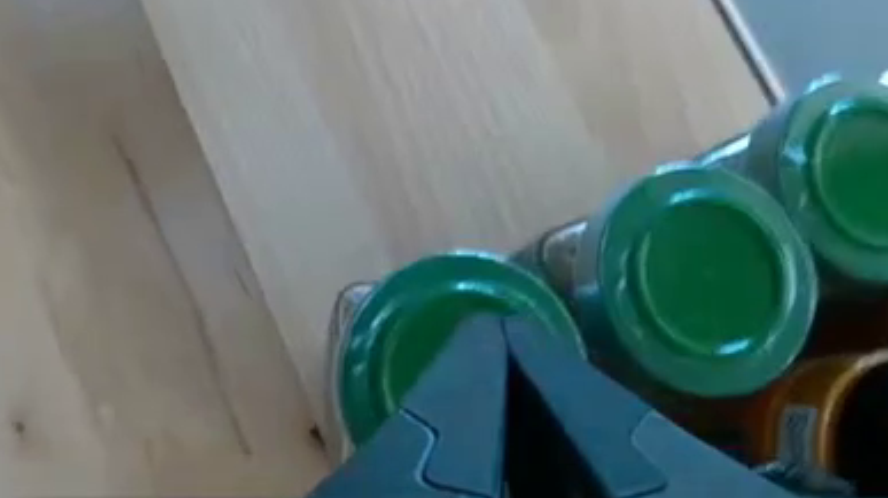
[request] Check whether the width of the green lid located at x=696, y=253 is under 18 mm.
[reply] No
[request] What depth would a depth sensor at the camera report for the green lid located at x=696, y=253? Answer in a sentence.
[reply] The green lid located at x=696, y=253 sits 140 mm from the camera.
